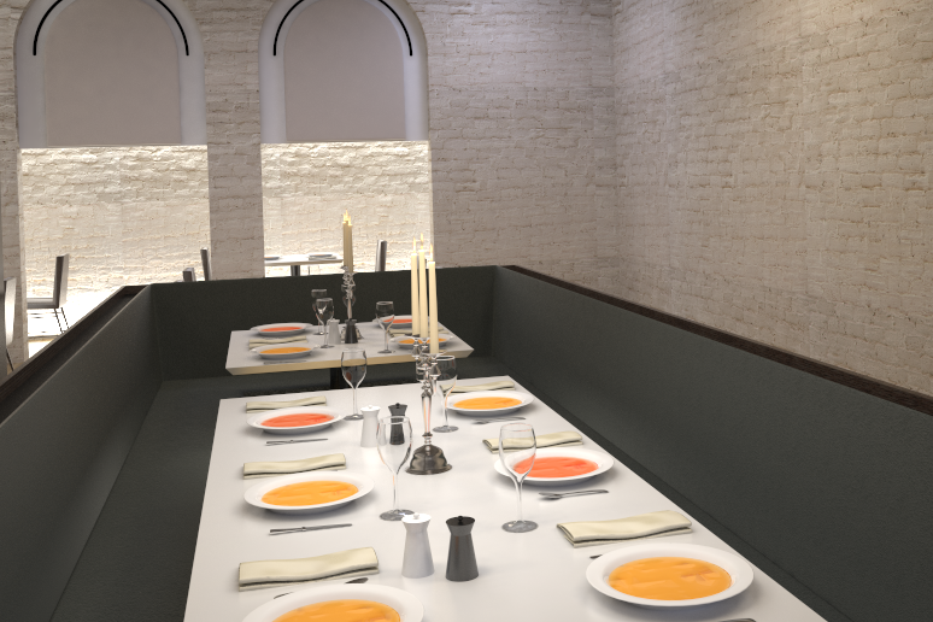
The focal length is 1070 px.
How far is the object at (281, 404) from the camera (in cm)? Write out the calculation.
Opposite edges: (246, 406), (326, 398)
Actual size ≈ 28.7 cm
Apparent size = √((326 - 246)² + (406 - 398)²) = 80 px
Depth = focal length · actual size / apparent size = 1070 · 28.7 / 80 = 383.9 cm
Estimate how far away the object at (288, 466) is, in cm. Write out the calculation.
Opposite edges: (242, 471), (345, 460)
Actual size ≈ 29.1 cm
Apparent size = √((345 - 242)² + (471 - 460)²) = 104 px
Depth = focal length · actual size / apparent size = 1070 · 29.1 / 104 = 299.4 cm
